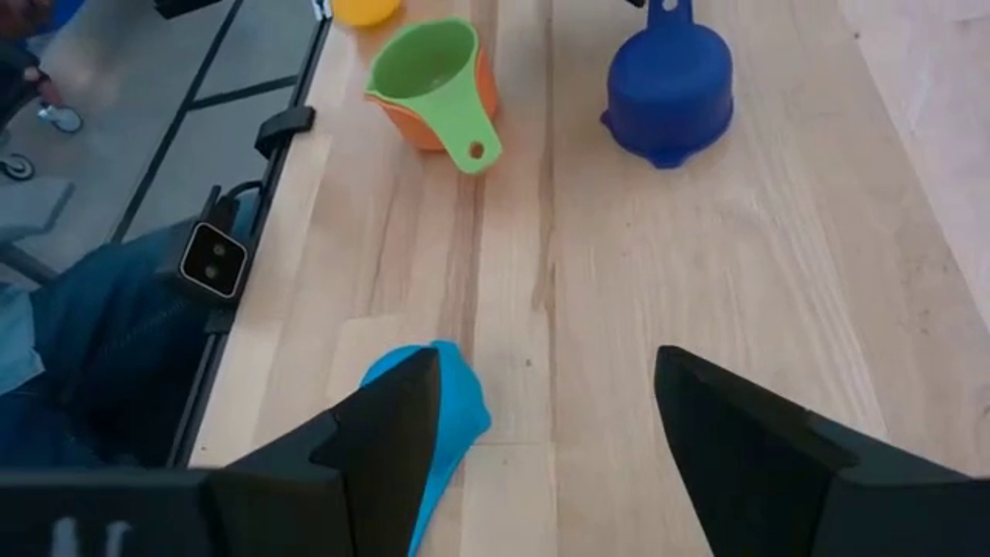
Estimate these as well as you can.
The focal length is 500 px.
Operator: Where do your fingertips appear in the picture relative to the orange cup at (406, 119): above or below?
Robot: Below.
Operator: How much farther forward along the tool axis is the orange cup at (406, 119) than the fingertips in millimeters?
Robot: 261 mm.
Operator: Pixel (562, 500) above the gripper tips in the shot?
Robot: No.
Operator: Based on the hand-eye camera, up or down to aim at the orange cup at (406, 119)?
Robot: Up.
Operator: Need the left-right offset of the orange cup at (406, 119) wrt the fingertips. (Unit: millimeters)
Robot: Left 73 mm.
